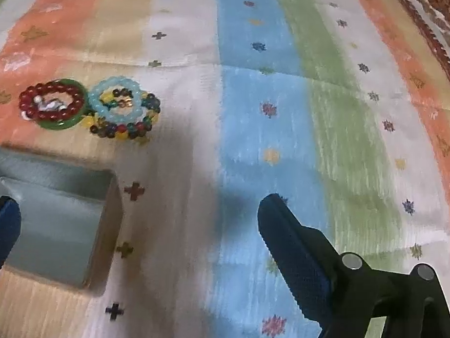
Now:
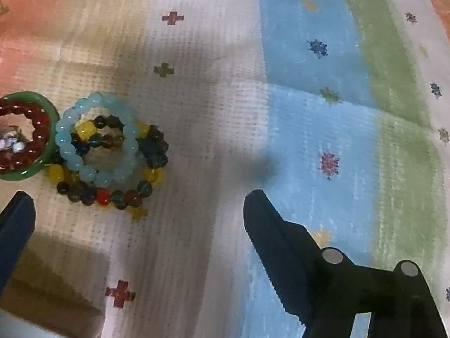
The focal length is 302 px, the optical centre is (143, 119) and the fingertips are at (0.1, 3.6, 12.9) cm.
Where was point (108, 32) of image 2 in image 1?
[118, 45]
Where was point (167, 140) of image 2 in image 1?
[159, 99]
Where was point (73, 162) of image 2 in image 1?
[101, 112]
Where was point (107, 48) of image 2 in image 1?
[117, 53]
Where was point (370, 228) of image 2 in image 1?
[311, 150]
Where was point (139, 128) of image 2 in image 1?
[141, 94]
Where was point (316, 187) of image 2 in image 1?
[261, 122]
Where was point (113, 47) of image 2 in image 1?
[121, 53]
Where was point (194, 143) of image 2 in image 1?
[176, 100]
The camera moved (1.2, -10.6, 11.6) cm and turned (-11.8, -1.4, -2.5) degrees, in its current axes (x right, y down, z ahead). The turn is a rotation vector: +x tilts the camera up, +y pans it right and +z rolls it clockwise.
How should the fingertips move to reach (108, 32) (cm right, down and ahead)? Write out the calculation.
In image 1: (118, 45)
Lens distortion: small
With the camera's turn undone = (118, 45) rotated by (11.8, 1.4, 2.5) degrees = (129, -26)
Shift in y = -26 - 32 = -58 px
Pixels from centre = -26 - 119 = -145 px
Depth = (focal length * move down - pixels from centre * move ahead) / shift = (302 * (-10.6) - (-145) * 11.6) / (-58) = (-3201.2 - (-1682)) / (-58) = -1519.2 / (-58) = 26.2 cm
Right of the camera ≈ -3.2 cm
Down from the camera ≈ -7.7 cm
Offset = (right, down, depth) - fingertips = (-3.2, -7.7, 26.2) - (0.1, 3.6, 12.9) = (-3.3, -11.3, 13.3) cm
Would the fingertips close on that exact spot? no
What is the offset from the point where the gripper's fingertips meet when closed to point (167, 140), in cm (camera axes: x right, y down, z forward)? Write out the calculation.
In image 1: (159, 99)
Lens distortion: small
With the camera's turn undone = (159, 99) rotated by (11.8, 1.4, 2.5) degrees = (169, 36)
Shift in y = 36 - 140 = -104 px
Pixels from centre = 36 - 119 = -83 px
Depth = (focal length * move down - pixels from centre * move ahead) / shift = (302 * (-10.6) - (-83) * 11.6) / (-104) = (-3201.2 - (-962.8)) / (-104) = -2238.4 / (-104) = 21.5 cm
Right of the camera = (x - centre x) * depth / focal length = (167 - 143) * 21.5 / 302 = 1.7 cm
Down from the camera = (y - centre y) * depth / focal length = (140 - 119) * 21.5 / 302 = 1.5 cm
Offset = (right, down, depth) - fingertips = (1.7, 1.5, 21.5) - (0.1, 3.6, 12.9) = (1.6, -2.1, 8.6) cm
Would the fingertips close on that exact spot? no
